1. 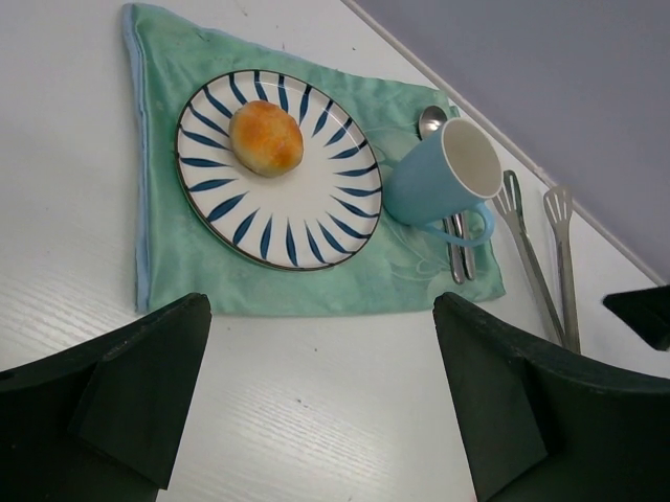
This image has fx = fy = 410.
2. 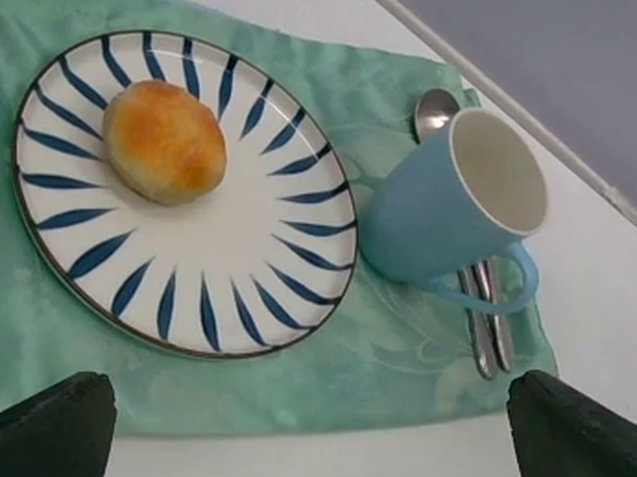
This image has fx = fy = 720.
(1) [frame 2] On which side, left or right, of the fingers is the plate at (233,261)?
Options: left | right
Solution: left
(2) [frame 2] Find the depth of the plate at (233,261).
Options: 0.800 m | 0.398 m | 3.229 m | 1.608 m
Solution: 0.398 m
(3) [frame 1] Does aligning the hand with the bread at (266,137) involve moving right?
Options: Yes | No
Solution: No
